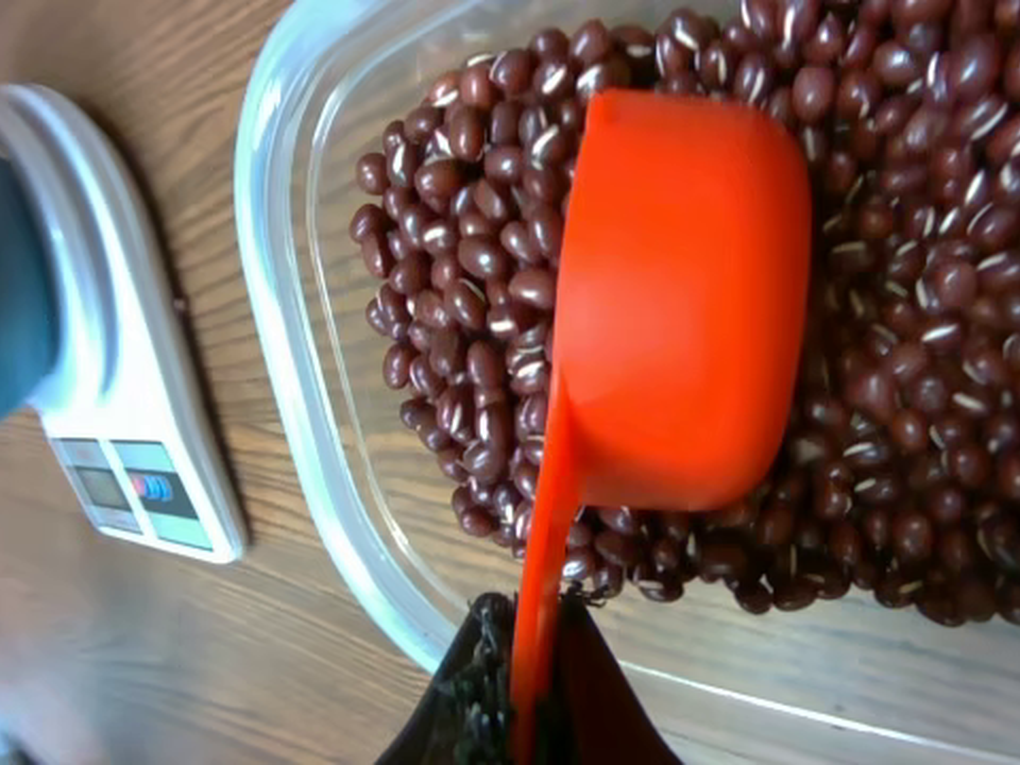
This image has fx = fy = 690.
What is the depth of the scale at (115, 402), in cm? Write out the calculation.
Real size ~ 21.4 cm
Edges: (21, 85), (163, 548)
Size in pixels = sqrt((163 - 21)**2 + (548 - 85)**2) = 484 px
Depth = focal length * real size / size in pixels = 690 * 21.4 / 484 = 30.5 cm
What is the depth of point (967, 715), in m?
0.14
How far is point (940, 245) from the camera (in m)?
0.10
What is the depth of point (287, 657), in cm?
32.3
